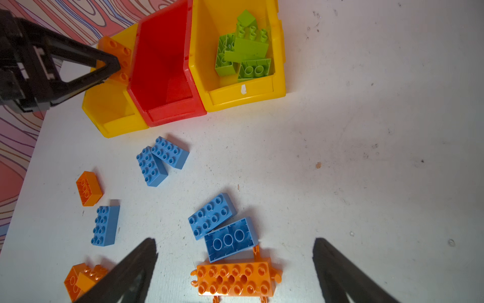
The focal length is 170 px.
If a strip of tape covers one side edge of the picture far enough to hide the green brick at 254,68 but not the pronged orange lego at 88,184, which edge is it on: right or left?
Right.
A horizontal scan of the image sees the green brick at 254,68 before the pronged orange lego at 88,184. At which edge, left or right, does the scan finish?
Left.
